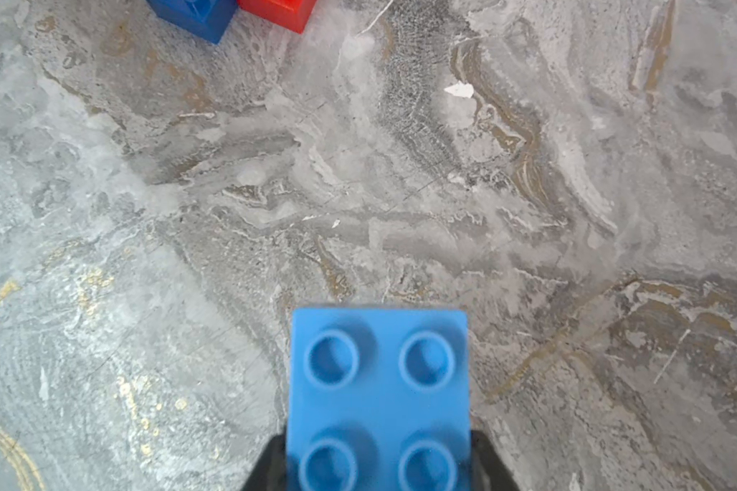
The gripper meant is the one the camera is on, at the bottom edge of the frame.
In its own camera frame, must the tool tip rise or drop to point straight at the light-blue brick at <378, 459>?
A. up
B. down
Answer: A
